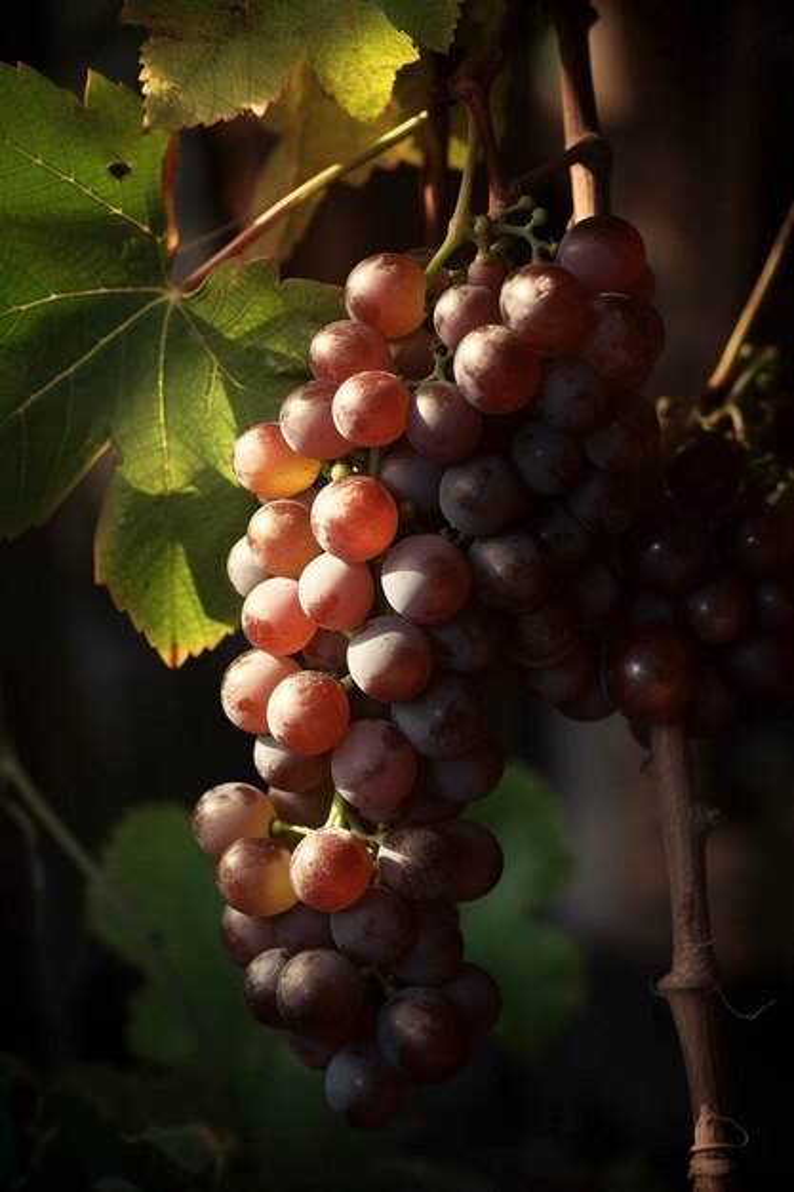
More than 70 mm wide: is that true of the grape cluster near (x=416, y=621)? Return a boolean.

true

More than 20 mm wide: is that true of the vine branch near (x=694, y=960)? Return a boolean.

false

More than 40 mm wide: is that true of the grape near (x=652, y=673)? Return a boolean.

false

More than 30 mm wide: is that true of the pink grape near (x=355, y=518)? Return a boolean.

false

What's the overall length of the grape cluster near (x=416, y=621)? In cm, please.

Around 16.9 cm long.

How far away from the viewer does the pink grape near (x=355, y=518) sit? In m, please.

Somewhere near 0.368 m.

